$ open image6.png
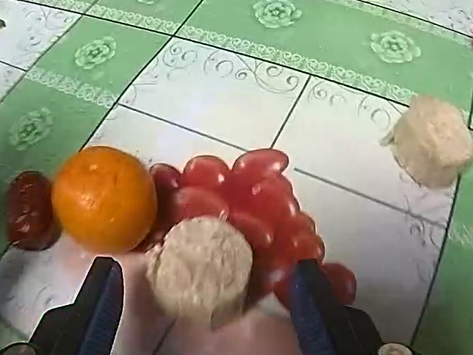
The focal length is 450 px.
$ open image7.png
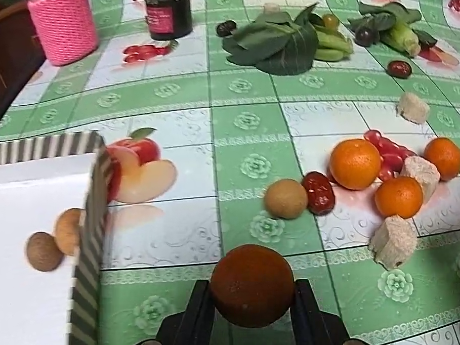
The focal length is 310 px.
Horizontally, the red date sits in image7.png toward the right.
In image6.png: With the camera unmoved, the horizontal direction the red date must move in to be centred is right.
